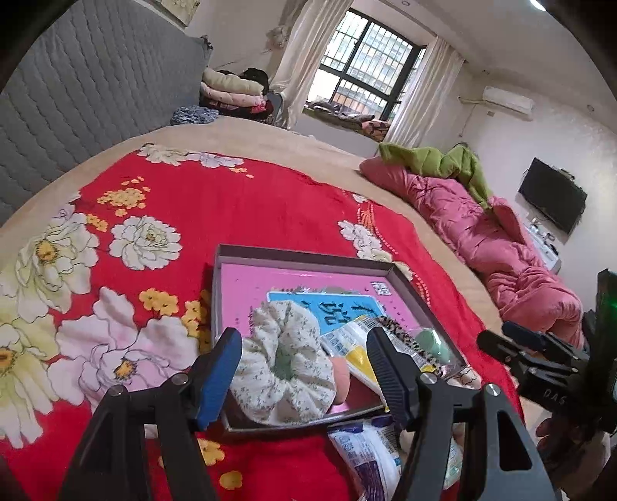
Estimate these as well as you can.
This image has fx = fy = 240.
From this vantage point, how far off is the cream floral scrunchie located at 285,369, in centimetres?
16.8 cm.

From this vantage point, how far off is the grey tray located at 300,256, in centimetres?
34.0 cm.

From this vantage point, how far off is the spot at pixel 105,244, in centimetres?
21.8 cm.

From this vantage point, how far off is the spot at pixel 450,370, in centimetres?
24.2 cm.

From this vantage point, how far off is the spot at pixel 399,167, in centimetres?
99.2 cm.

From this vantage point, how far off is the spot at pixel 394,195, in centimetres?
104.7 cm.

